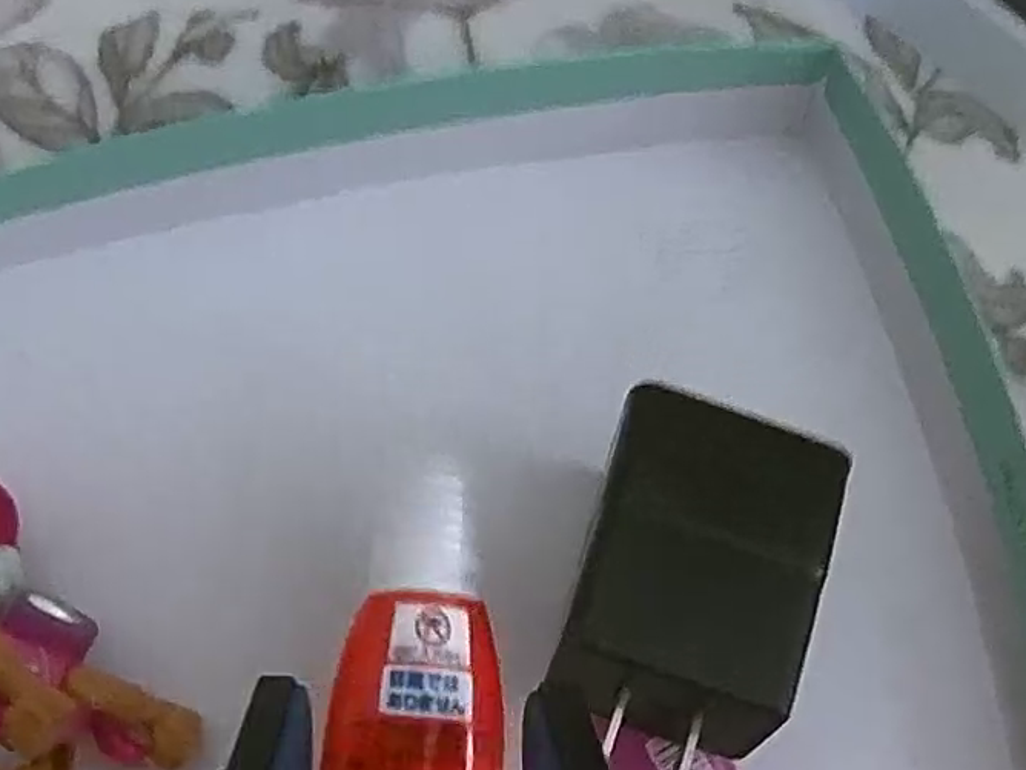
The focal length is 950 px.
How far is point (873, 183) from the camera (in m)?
0.186
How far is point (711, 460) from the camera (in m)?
0.150
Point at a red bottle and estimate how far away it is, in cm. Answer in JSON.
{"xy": [418, 709], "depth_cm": 13.5}
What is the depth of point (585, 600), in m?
0.142
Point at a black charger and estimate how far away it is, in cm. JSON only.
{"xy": [708, 550], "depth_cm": 14.3}
